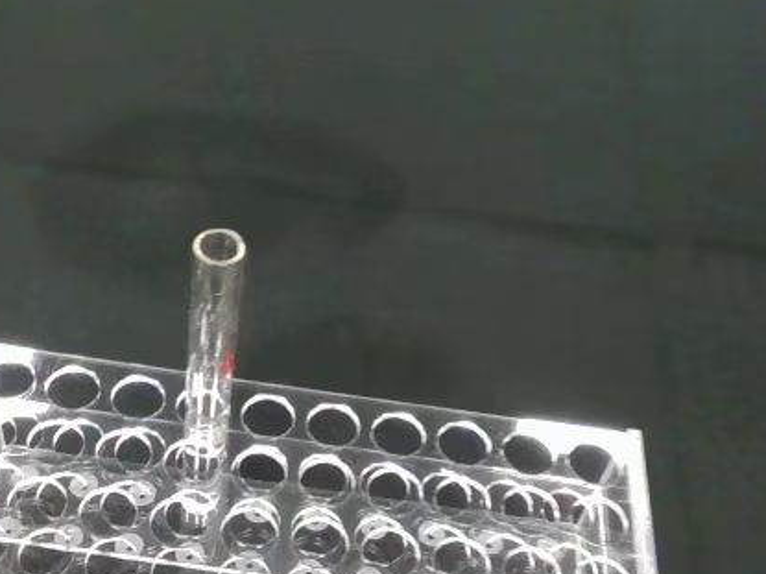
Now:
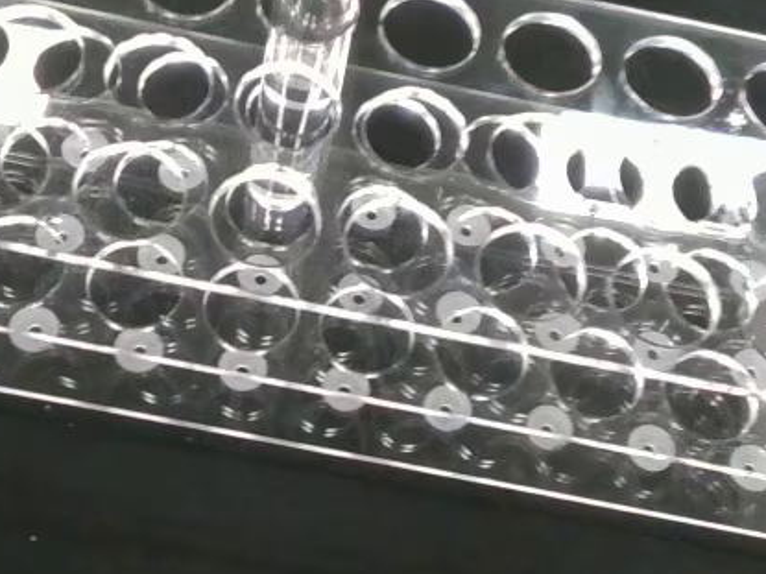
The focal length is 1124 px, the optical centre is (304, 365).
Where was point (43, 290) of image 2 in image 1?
[59, 570]
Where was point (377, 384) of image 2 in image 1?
out of view
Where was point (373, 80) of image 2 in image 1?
[240, 443]
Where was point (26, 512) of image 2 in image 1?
out of view
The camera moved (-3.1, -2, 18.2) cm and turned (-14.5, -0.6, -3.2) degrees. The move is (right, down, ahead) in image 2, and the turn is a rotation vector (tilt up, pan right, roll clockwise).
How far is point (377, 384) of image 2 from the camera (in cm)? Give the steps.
Same point in image 1: out of view, so can't triangulate
Depth ≈ 23.6 cm
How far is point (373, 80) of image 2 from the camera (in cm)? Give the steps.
Same point in image 1: (240, 443)
Lens distortion: small
Corrected for the turn = (240, 443) rotated by (14.5, 0.6, 3.2) degrees = (255, 153)
Shift in x = 255 - 373 = -118 px
Pixels from centre = 255 - 304 = -49 px
Depth = (focal length · move right - pixels from centre · move ahead) / shift = (1124 · (-3.1) - (-49) · 18.2) / (-118) = (-3484.4 - (-891.8)) / (-118) = -2592.6 / (-118) = 22.0 cm
